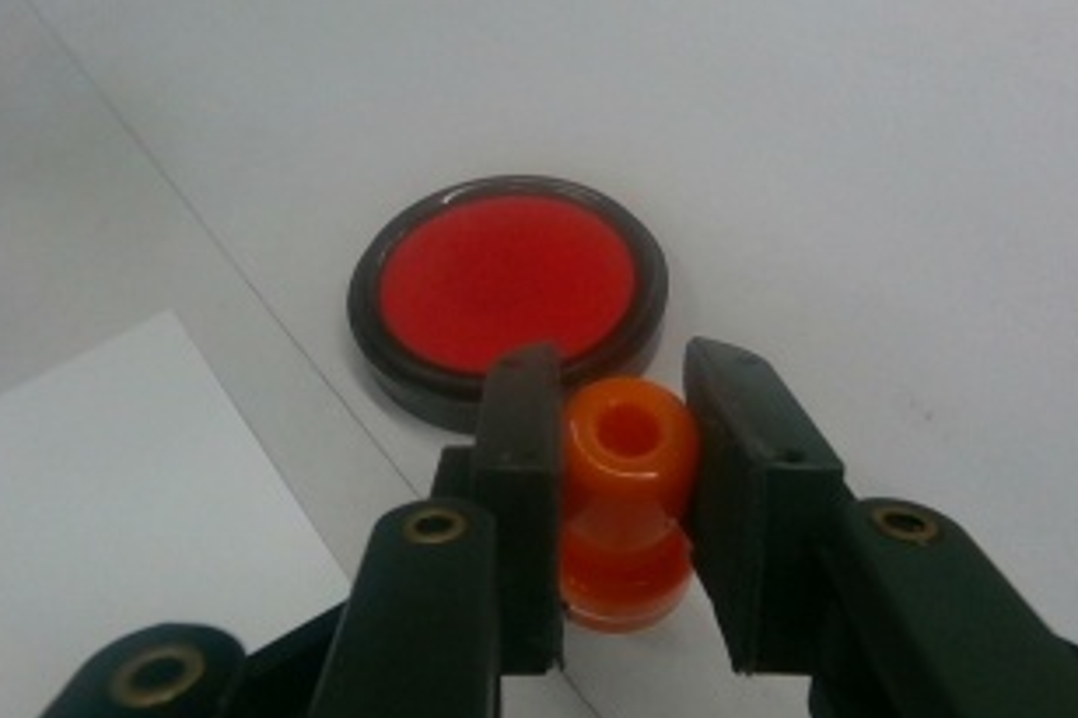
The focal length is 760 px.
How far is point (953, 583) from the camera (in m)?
0.062
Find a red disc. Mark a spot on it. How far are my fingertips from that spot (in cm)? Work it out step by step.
Where the fingertips would meet: at (615, 408), depth ≈ 11.2 cm
Red disc: at (509, 274), depth ≈ 16.7 cm
Forward = object depth − fingertip depth = 16.7 − 11.2 = 5.5 cm
Right of the fingertips ≈ -1.9 cm
Down from the fingertips ≈ -2.6 cm
Straight-line distance = √(forward² + right² + down²) = √(5.5² + (-1.9)² + (-2.6)²) = 6.4 cm
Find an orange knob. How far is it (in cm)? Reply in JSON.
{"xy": [614, 586], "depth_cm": 9.3}
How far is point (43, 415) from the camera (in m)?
0.163
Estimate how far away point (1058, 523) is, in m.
0.134
